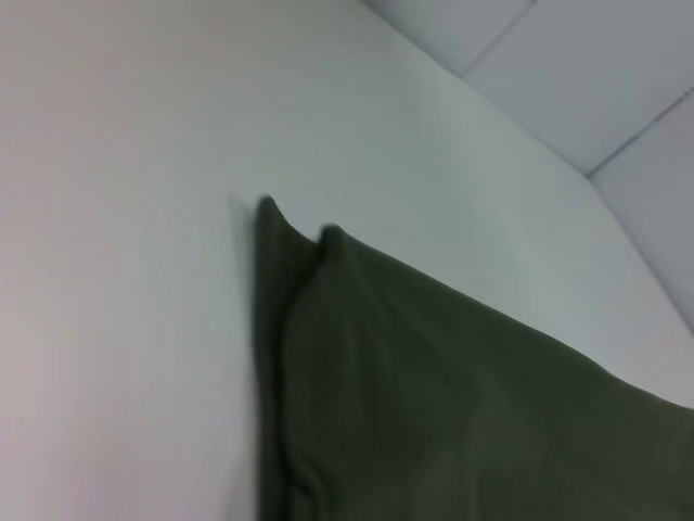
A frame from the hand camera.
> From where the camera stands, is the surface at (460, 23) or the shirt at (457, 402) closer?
the shirt at (457, 402)
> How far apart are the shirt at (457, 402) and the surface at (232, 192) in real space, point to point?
18.2 cm
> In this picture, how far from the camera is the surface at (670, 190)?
116.7 cm
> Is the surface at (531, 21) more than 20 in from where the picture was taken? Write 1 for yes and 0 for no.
1
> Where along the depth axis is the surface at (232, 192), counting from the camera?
38.6 cm
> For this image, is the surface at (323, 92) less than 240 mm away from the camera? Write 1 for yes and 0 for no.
0
